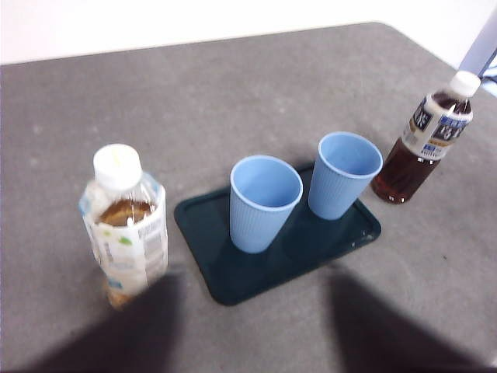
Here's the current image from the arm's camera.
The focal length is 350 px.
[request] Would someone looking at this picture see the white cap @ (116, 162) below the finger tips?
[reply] no
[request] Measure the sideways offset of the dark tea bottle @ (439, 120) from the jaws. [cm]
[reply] 23.5 right
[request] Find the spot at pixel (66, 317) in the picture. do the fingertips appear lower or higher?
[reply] higher
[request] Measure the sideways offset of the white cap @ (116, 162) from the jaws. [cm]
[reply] 10.7 left
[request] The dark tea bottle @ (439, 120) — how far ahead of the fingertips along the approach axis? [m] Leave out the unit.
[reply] 0.350
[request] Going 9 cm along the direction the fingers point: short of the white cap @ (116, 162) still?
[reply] yes
